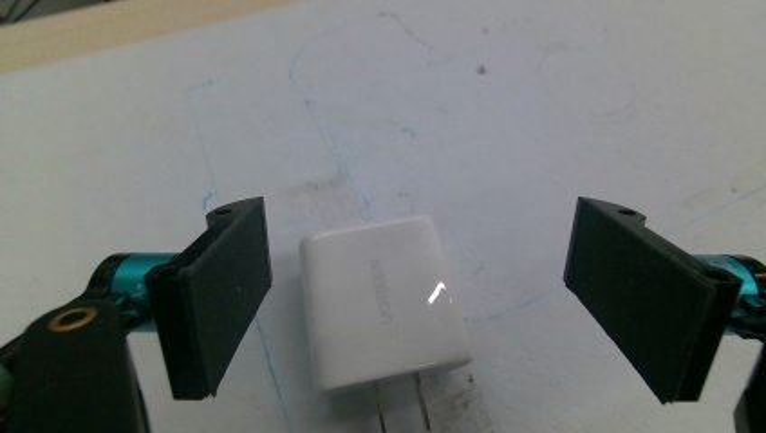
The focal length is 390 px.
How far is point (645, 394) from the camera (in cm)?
13.1
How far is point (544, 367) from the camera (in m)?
0.135
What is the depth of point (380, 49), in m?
0.210
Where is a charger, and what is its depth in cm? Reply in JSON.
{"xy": [383, 320], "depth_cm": 11.5}
